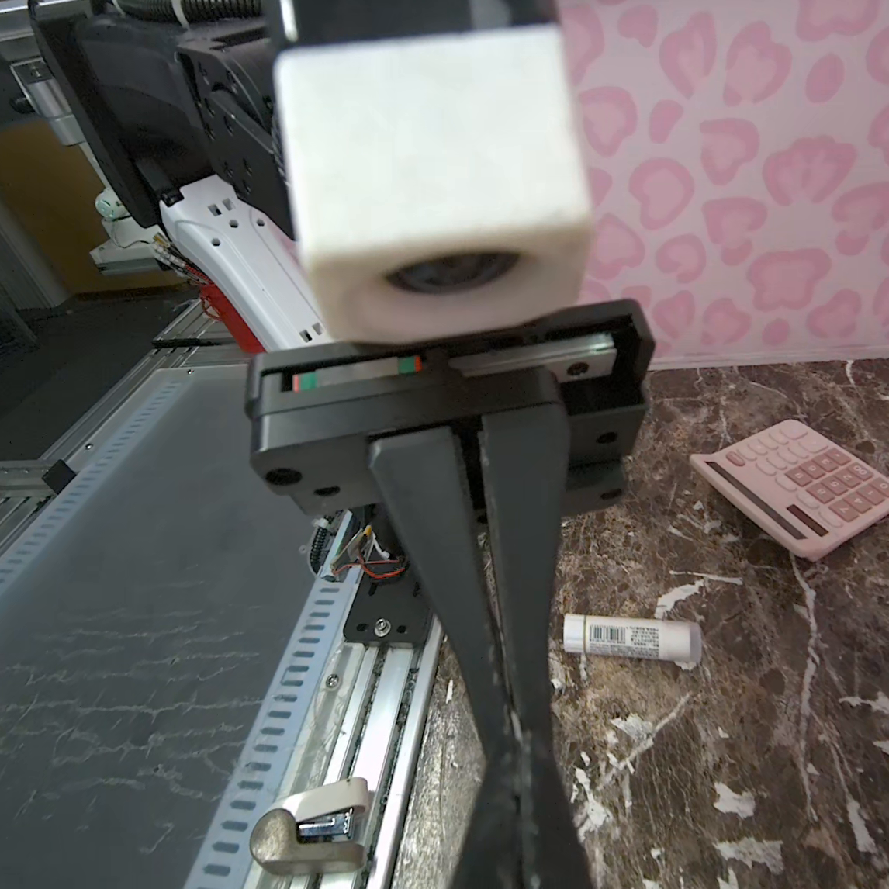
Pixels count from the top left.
Input: Mirror the photo across its vertical centre line. From the pink calculator at 787,476, which way is the white glue stick at 596,634 now, right or left?
Output: right
Input: If the image is covered over from the bottom upward, is the white glue stick at 596,634 hidden before the pink calculator at 787,476?
Output: yes
Input: Making a two-panel strip of the pink calculator at 787,476 and the white glue stick at 596,634 arranged as they are in the photo, which panel goes on the right, the pink calculator at 787,476 or the white glue stick at 596,634?
Output: the pink calculator
Input: If a level laser beam moves downward across the image from its top, which of the white glue stick at 596,634 or the pink calculator at 787,476 does it cross first?
Output: the pink calculator
